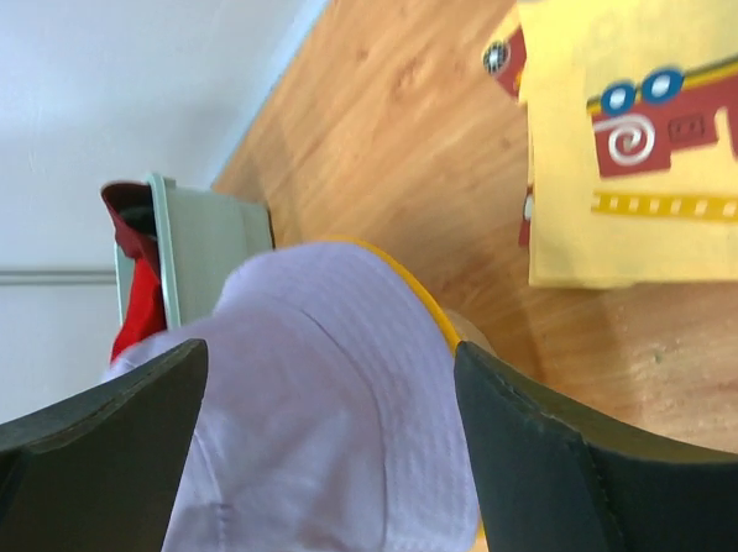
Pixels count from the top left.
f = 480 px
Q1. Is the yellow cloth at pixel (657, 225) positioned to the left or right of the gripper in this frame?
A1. right

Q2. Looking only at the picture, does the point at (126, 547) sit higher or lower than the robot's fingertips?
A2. lower

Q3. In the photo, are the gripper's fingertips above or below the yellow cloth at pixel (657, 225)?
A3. below

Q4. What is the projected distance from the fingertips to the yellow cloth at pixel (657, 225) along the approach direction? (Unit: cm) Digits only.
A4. 10.4

